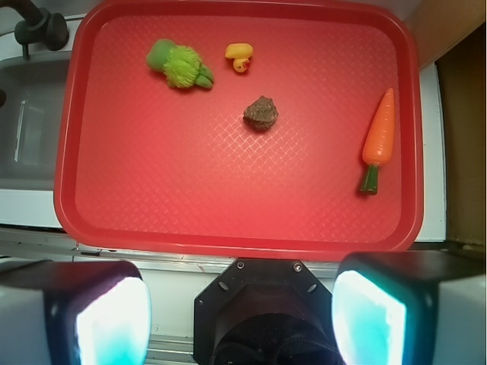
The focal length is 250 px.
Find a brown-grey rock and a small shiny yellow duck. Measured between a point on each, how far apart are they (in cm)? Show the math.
Brown-grey rock: at (260, 113), depth ≈ 26.8 cm
Small shiny yellow duck: at (240, 57), depth ≈ 27.9 cm
Offset in the image plane ≈ 7.1 cm
Depth offset = 27.9 − 26.8 = 1.1 cm
Total distance = √(offset in the image plane² + depth offset²) = √(7.1² + 1.1²) = 7.2 cm
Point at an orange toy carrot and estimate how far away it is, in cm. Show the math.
Position in the image: (378, 138)
Opposite edges: (366, 137), (393, 144)
Span in pixels = √((393 − 366)² + (144 − 137)²) = 28 px
True span ≈ 2.9 cm
Distance from the camera = focal length × true span / span in pixels = 250 × 2.9 / 28 = 25.9 cm
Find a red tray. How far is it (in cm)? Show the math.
Position in the image: (229, 198)
Opposite edges: (61, 130), (421, 130)
Span in pixels = 421 − 61 = 360 px
True span ≈ 40.9 cm
Distance from the camera = focal length × true span / span in pixels = 250 × 40.9 / 360 = 28.4 cm
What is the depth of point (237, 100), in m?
0.29
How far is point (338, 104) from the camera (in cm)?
28.7
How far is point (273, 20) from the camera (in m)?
0.29
